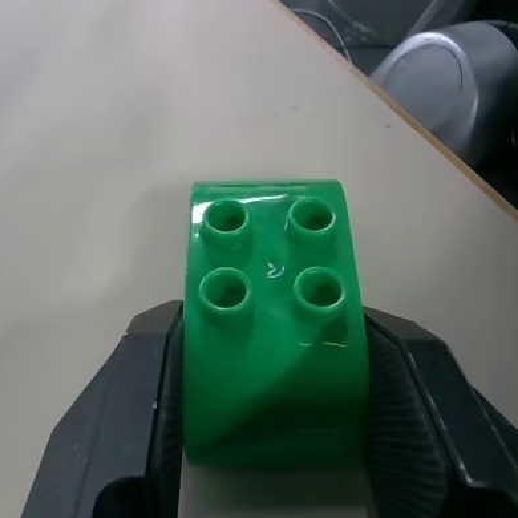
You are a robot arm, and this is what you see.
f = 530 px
[request] Grasp planning: width of the green block in cm? Just the number.
[reply] 2.9
